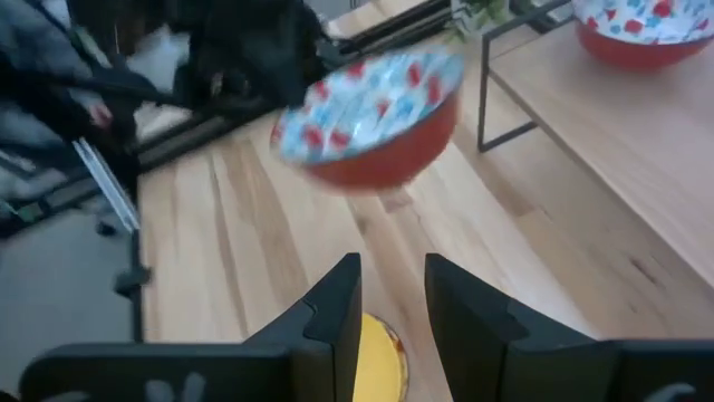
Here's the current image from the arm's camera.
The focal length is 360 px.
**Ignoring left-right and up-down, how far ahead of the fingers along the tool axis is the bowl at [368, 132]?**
Around 137 millimeters forward.

